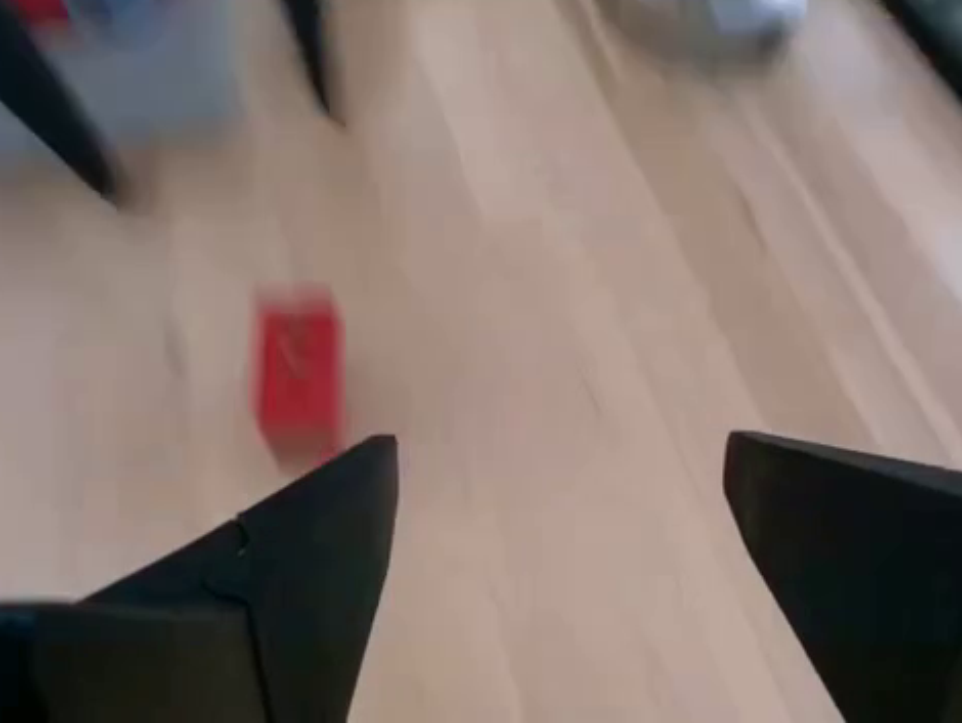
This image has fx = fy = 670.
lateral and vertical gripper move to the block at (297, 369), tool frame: Left by 7.8 cm / down by 2.5 cm.
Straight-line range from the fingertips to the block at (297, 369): 13.1 cm.
